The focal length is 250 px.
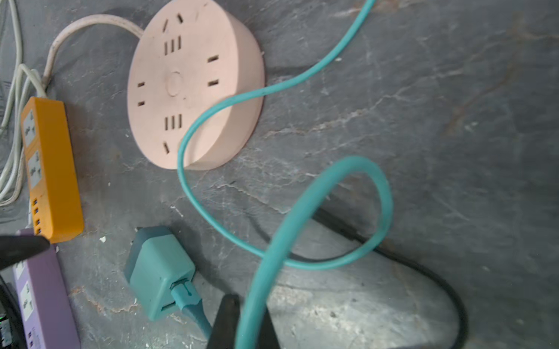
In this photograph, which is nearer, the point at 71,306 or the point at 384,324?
the point at 384,324

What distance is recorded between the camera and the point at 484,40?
0.358 ft

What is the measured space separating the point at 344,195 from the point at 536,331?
7.6 centimetres

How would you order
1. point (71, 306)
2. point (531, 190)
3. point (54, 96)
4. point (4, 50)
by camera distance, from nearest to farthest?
point (531, 190) < point (71, 306) < point (54, 96) < point (4, 50)

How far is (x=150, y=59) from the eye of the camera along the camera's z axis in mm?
155

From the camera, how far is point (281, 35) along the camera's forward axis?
0.145 metres

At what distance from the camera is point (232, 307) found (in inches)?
3.29

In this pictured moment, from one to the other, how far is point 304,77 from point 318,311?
0.383ft

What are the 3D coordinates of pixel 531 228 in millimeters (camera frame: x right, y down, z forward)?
(88, 18, 106)

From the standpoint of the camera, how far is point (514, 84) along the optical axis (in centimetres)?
10.6

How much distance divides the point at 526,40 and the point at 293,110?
0.299 feet

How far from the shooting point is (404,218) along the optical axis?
0.122 m

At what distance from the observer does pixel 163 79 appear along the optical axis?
5.89 inches

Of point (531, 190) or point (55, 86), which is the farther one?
point (55, 86)

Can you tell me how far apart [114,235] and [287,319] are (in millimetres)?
182

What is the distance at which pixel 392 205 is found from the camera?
4.84 inches

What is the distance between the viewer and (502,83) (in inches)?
4.24

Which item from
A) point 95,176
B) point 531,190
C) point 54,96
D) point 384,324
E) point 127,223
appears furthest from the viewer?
point 54,96

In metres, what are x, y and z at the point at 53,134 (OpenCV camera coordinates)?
(-0.260, -0.043, 0.251)

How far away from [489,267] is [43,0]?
0.533 m

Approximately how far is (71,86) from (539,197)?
0.390 metres

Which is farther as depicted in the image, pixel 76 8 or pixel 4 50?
pixel 4 50

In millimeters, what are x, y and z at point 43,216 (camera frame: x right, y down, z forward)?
(-251, 42, 232)
